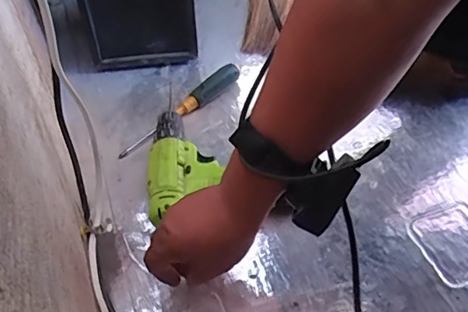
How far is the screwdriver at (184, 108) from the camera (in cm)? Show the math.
Edge pixels: (119, 159), (237, 66)
True size parallel to the image plane ~ 21.7 cm
Size in the image = sqrt((237 - 119)**2 + (159 - 66)**2) = 150 px
Focal length ~ 490 px
Distance from the camera = focal length * true size / size in the image = 490 * 21.7 / 150 = 70.9 cm
